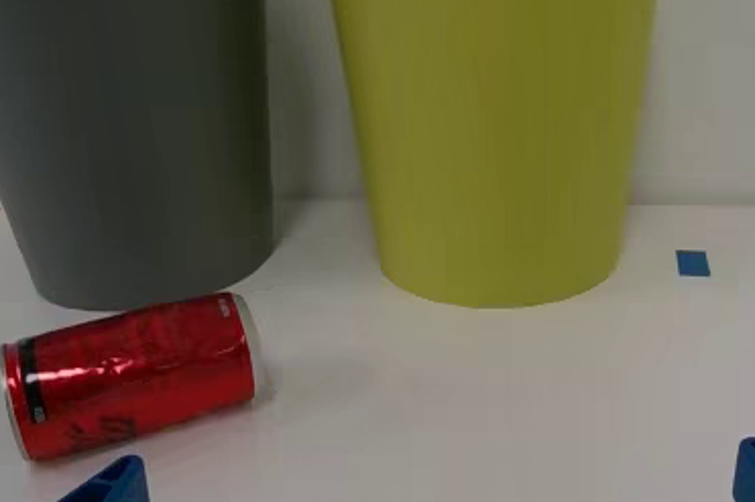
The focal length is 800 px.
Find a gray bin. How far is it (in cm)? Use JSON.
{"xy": [129, 98], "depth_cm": 42.4}
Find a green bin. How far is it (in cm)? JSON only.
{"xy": [495, 86], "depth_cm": 40.2}
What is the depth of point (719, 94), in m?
0.570
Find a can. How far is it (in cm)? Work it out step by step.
Position in the image: (129, 374)
Opposite edges: (115, 317), (145, 436)
Apparent size = √((145 − 115)² + (436 − 317)²) = 123 px
Physical size ≈ 5.4 cm
Depth = focal length × physical size ÷ apparent size = 800 × 5.4 ÷ 123 = 35.1 cm
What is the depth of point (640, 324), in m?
0.440
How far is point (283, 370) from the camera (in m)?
0.410
